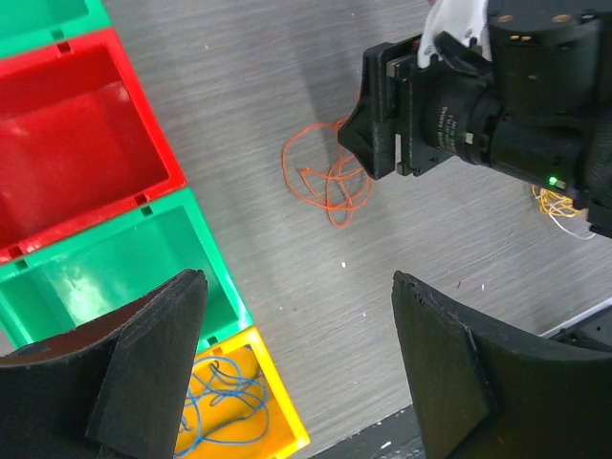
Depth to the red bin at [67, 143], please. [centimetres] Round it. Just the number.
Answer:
32
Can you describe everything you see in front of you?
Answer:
I'm looking down at a grey, speckled tabletop with a row of coloured bins along the left side, in green, red and yellow. A tangled orange-red string lies on the table, a blue one is in the yellow bin, and there's some yellow string near the right edge. Two dark fingers of my own gripper show at the bottom, and another black gripper reaches in from the upper right.
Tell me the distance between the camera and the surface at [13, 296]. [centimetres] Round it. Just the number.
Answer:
29
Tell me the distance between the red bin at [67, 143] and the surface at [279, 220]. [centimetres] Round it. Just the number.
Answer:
20
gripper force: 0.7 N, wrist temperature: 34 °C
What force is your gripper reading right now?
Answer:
My gripper force reads 0.7 N.
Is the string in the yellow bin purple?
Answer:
No, the string in the yellow bin is blue.
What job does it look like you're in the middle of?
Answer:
It looks like coloured strings or cables are being sorted into bins.
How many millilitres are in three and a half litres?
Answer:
3,500 millilitres
